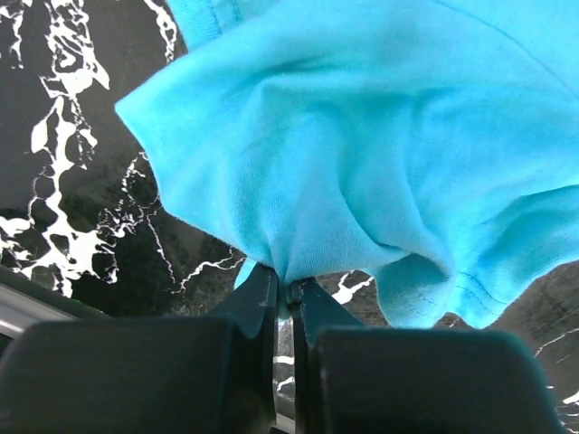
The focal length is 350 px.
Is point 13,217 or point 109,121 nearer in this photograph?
point 109,121

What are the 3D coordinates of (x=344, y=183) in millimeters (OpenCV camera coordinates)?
(18, -12, 122)

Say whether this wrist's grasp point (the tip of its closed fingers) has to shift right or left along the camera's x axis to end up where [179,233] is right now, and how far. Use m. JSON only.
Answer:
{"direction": "left", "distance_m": 0.048}

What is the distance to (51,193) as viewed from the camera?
15.8 cm

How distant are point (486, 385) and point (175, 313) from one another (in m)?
0.171

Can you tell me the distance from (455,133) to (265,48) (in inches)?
2.61

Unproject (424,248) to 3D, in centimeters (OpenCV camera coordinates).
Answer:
(4.6, 1.0, 12.0)

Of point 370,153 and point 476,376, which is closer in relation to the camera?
point 476,376

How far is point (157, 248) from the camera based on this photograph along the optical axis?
163mm

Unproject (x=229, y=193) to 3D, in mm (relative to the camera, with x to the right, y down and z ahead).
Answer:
(-22, -9, 126)

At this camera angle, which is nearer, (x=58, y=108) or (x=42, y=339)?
(x=42, y=339)

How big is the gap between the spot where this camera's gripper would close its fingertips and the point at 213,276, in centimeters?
3.8

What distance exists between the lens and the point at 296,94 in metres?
0.116

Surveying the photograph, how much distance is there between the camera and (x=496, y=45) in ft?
0.333

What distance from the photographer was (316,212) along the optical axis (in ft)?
0.395

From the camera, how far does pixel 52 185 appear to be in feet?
0.512

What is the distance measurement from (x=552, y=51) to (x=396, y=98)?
0.044 metres

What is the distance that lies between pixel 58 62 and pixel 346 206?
0.120 metres

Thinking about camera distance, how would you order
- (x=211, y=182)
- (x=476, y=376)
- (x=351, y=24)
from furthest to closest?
(x=211, y=182) → (x=351, y=24) → (x=476, y=376)

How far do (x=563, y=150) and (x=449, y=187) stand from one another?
0.034 m

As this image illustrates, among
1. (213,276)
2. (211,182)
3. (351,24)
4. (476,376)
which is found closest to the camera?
(476,376)

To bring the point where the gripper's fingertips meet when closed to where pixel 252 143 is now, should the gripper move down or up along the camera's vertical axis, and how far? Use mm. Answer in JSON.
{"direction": "up", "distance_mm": 46}

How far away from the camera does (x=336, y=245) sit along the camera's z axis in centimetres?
12.0

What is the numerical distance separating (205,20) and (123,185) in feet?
0.251

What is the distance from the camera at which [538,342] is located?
0.106 ft

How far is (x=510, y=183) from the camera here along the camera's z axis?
115mm

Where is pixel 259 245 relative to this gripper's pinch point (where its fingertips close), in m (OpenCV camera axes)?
(-0.009, -0.010, -0.023)
